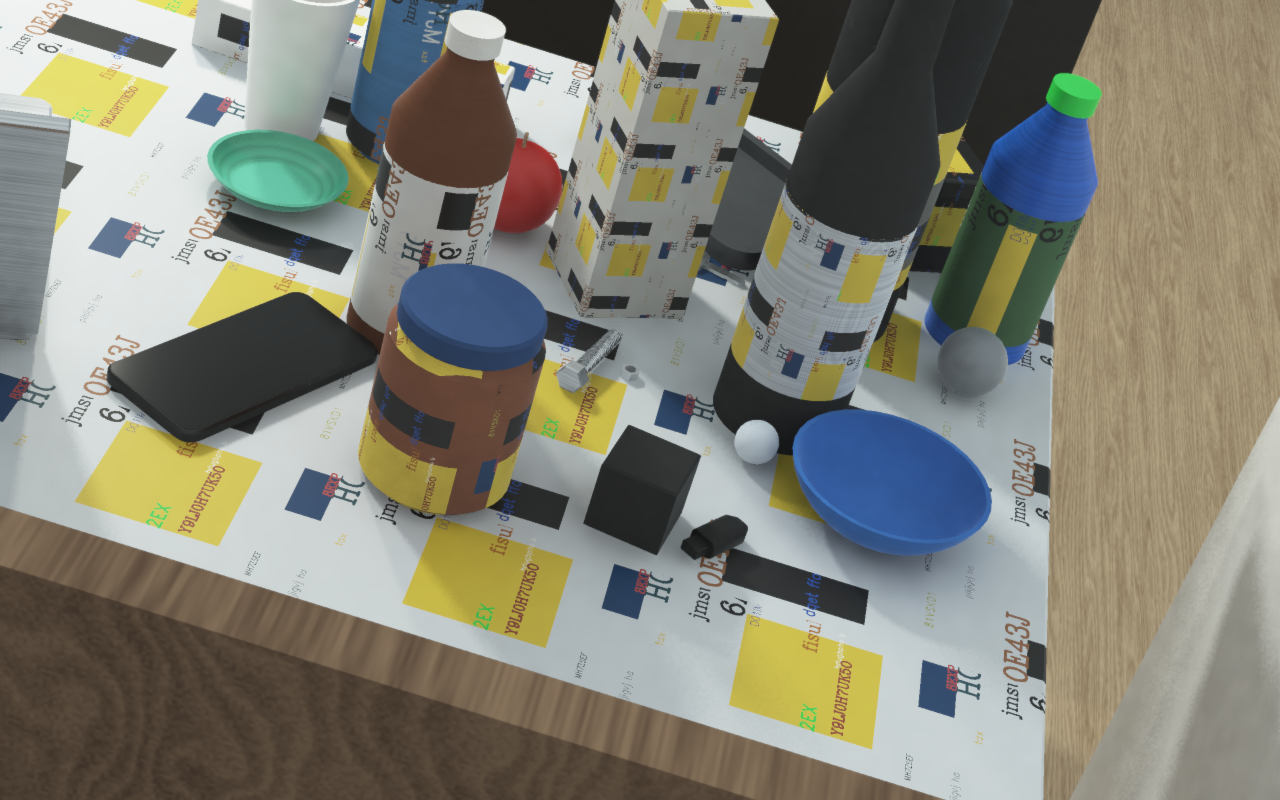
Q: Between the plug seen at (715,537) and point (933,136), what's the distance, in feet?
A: 0.8
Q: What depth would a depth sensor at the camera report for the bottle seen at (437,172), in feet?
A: 3.9
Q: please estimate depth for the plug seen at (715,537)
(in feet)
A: 3.9
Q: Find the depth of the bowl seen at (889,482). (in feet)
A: 4.2
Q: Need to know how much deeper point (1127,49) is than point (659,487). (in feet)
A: 7.7
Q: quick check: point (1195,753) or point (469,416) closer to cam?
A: point (469,416)
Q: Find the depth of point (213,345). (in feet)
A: 4.0
